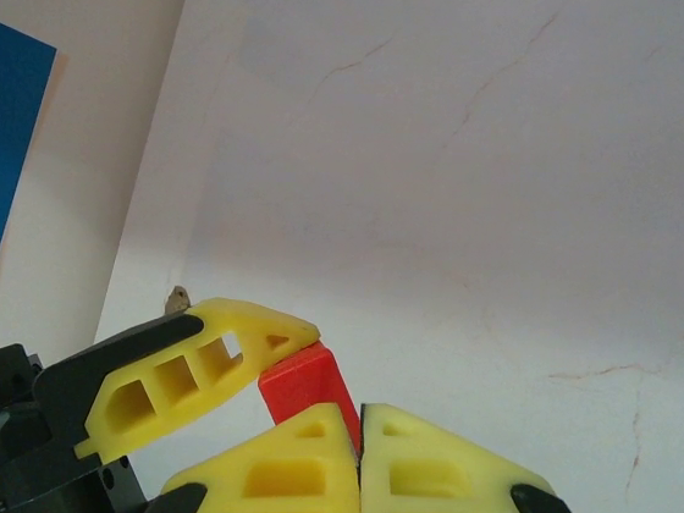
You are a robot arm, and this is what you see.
Relative to the camera, the padlock at x=305, y=379 sits at a depth of 120mm.
In this image, the depth of the spot at pixel x=677, y=133 is roughly 192mm.
Seen from the camera, the spot at pixel x=320, y=259 lies at a depth of 341mm.
The spot at pixel x=677, y=133 and the padlock at x=305, y=379 sit about 182mm from each other.
Of the pair the spot at pixel x=122, y=275 and the spot at pixel x=294, y=266, the one farther out is the spot at pixel x=122, y=275.
The spot at pixel x=110, y=65 is farther from the camera than the spot at pixel x=445, y=440 by 622mm.
The distance from the camera to the spot at pixel x=42, y=332 is 661mm.
